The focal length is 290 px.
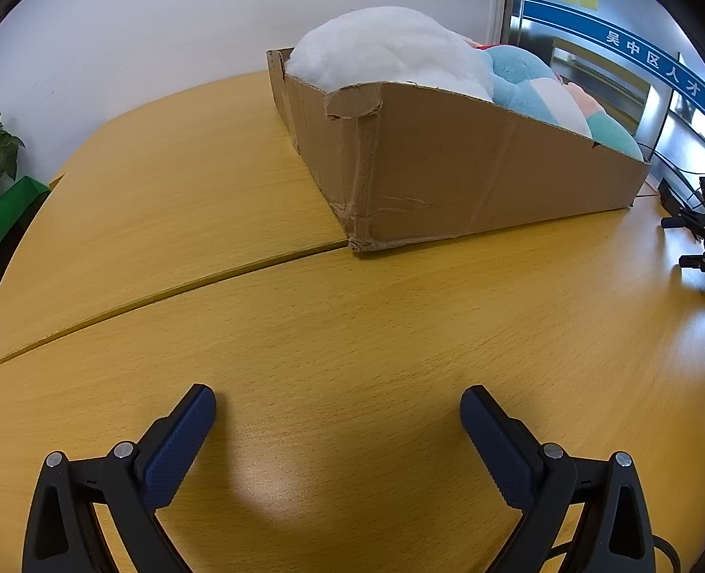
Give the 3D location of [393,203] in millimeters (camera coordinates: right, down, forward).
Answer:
(19, -39, 135)

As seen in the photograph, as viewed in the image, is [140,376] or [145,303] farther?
[145,303]

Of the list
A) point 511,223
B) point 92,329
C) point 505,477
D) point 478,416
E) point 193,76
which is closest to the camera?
point 505,477

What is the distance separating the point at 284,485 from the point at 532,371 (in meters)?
0.125

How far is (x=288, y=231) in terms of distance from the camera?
6.79 inches

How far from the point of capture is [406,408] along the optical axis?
0.113m

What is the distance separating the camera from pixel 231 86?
1.608ft

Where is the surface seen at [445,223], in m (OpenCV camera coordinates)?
(0.053, -0.036, 0.159)

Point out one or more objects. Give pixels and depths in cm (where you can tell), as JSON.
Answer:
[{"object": "shallow brown cardboard box", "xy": [462, 174], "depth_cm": 13.1}, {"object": "white round plush", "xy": [391, 50]}, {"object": "yellow wooden table", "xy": [343, 316], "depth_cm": 13.9}]

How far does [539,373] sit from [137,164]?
41.0 centimetres

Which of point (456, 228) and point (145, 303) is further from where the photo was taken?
point (456, 228)

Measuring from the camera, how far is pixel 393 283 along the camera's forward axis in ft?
0.504

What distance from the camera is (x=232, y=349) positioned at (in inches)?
4.89

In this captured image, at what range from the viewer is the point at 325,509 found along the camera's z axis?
0.279ft

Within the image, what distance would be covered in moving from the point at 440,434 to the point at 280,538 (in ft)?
0.250

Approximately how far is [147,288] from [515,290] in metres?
0.216

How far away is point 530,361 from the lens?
0.417 feet

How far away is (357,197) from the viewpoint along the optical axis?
131mm
